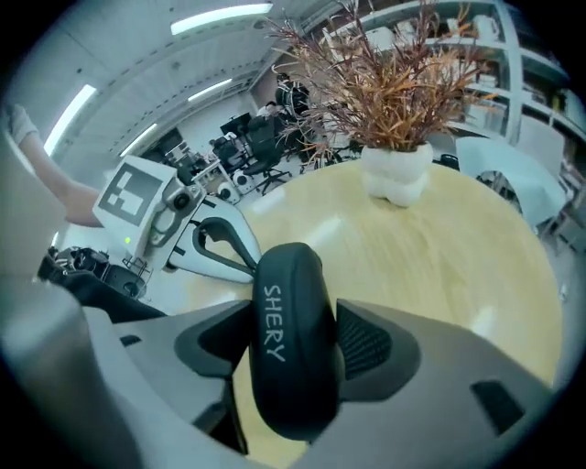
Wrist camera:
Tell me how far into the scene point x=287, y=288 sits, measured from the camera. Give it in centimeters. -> I'd say 8.8 cm.
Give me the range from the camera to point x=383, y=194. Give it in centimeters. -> Close to 18.3 cm.
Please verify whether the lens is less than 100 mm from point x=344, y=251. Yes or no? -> No
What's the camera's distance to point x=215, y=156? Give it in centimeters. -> Point x=215, y=156 sits about 278.8 cm away.
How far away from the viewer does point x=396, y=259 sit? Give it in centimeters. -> That's 12.9 cm.
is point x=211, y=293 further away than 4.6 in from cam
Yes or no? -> Yes
